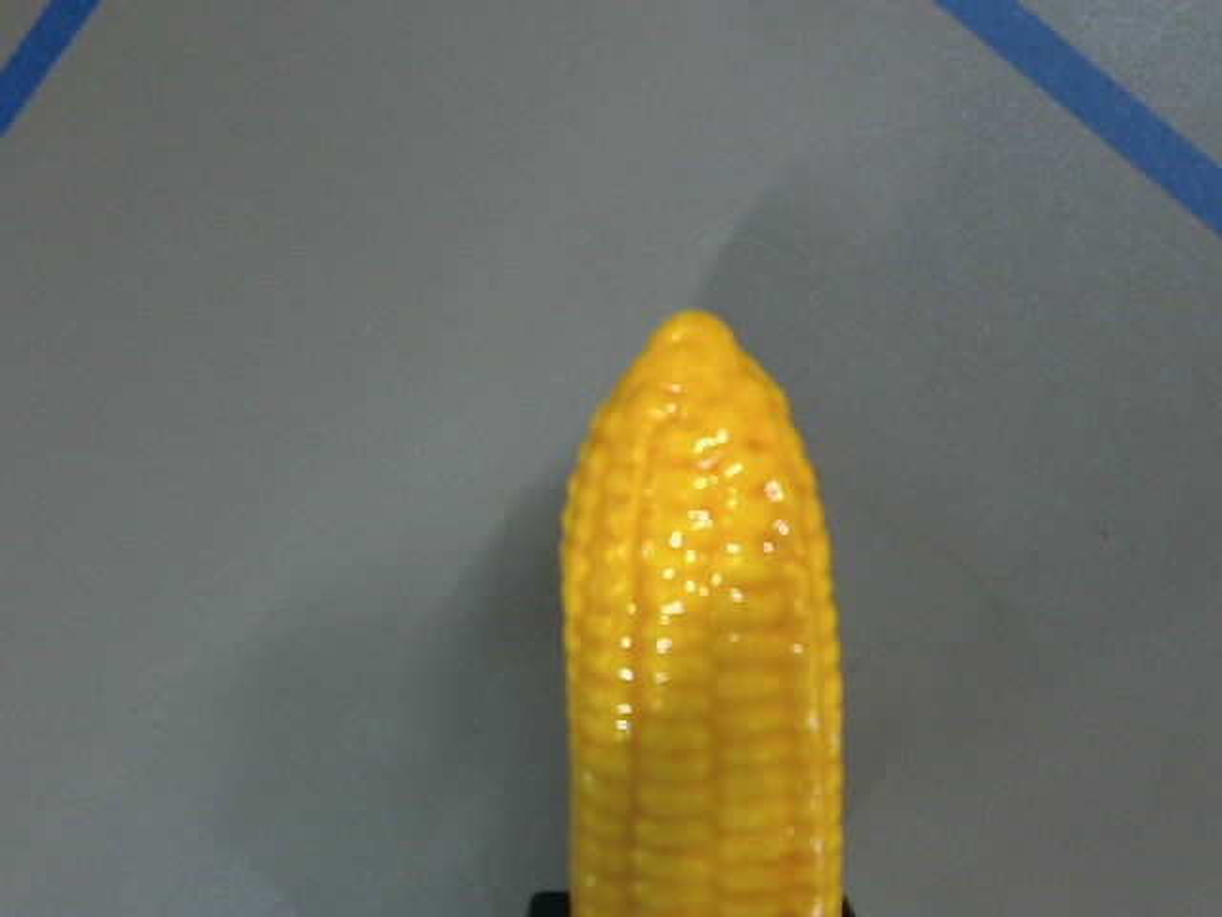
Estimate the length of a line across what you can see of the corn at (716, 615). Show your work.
Physical size ≈ 4.0 cm
Edges: (565, 620), (834, 612)
Size in the image = √((834 − 565)² + (620 − 612)²) = 269 px
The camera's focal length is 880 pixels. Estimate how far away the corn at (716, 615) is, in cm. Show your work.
Distance = focal length × physical size ÷ size in the image = 880 × 4.0 ÷ 269 = 13.1 cm
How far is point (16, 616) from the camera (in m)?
0.217
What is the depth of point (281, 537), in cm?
20.7
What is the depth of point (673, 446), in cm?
13.0
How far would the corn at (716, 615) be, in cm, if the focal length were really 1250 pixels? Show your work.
Distance = focal length × physical size ÷ size in the image = 1250 × 4.0 ÷ 269 = 18.6 cm
